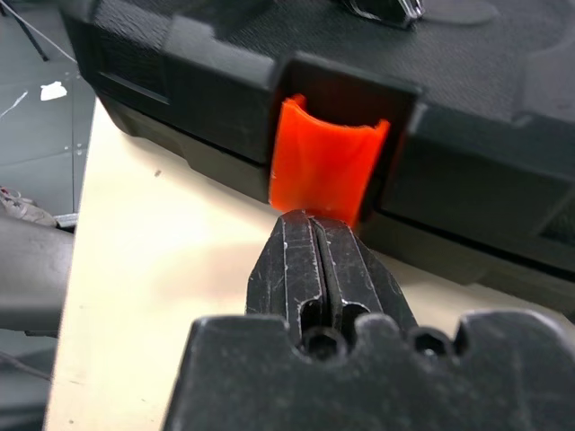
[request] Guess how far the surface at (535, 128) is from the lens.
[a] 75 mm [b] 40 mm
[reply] [a] 75 mm
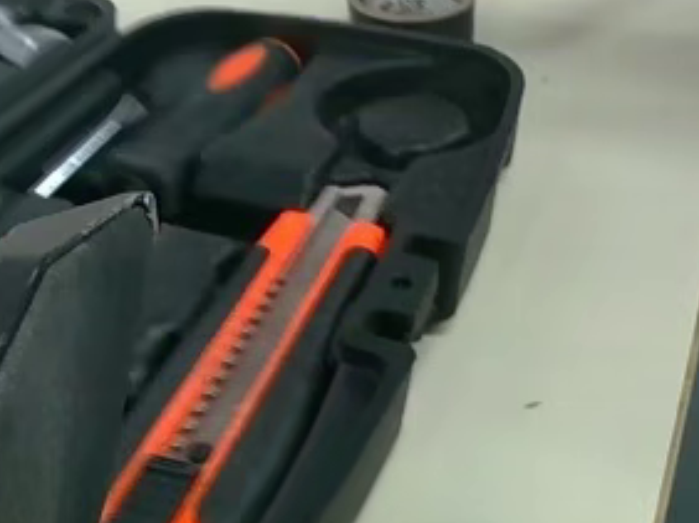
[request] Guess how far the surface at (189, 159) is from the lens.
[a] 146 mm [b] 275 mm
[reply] [b] 275 mm
